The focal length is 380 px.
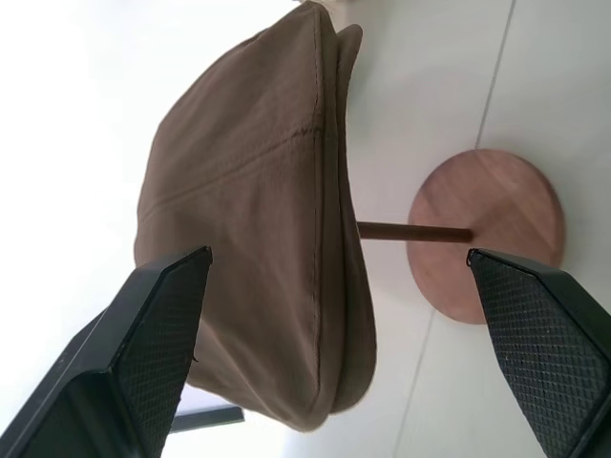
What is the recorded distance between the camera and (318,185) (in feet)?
0.401

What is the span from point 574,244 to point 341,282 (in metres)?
0.209

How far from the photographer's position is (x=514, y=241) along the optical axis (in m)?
0.272

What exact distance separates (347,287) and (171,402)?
6.0 cm

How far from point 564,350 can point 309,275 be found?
0.069m

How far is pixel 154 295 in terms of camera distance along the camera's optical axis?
0.228 feet

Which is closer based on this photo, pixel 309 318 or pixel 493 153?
pixel 309 318

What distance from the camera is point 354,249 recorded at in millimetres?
117

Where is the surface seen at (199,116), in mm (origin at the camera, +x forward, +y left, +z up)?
(174, 49, 54)

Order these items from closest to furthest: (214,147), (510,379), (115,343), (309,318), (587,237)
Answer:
(115,343)
(510,379)
(309,318)
(214,147)
(587,237)

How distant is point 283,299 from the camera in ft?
0.432

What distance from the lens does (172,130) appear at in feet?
0.631

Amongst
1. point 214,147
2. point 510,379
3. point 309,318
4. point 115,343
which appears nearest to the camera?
point 115,343

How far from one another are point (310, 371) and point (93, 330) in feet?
0.259

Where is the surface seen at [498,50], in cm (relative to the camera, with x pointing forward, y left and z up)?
(30.4, -15.9, 15.0)

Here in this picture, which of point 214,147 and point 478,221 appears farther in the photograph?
point 478,221

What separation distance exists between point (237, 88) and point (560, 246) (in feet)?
0.742

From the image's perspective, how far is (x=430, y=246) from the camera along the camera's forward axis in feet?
1.124

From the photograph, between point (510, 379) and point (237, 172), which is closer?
point (510, 379)

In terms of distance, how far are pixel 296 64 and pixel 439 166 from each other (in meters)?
0.238

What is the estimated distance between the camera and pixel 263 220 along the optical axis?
135mm

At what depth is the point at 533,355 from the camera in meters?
0.076

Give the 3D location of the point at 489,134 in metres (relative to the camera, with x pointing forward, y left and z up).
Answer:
(0.308, -0.152, 0.081)
